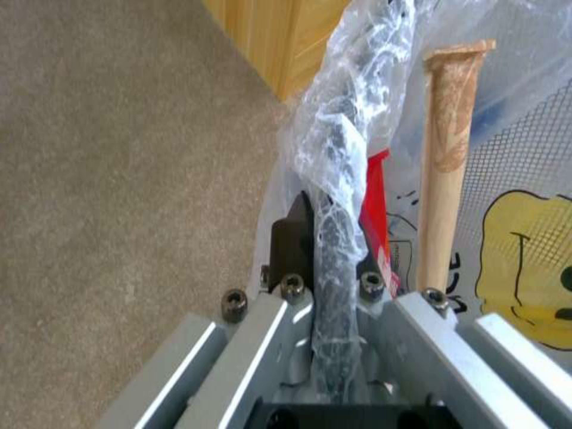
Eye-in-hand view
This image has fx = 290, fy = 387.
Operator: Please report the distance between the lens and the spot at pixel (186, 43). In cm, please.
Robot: 65.3
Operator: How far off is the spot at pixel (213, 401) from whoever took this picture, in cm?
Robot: 6.4
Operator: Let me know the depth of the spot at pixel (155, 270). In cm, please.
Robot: 46.6
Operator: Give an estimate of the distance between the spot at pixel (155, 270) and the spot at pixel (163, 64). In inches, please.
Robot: 13.7
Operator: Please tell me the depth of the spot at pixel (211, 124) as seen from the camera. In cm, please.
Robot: 58.9
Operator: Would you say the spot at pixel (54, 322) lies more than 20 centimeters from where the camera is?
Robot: yes
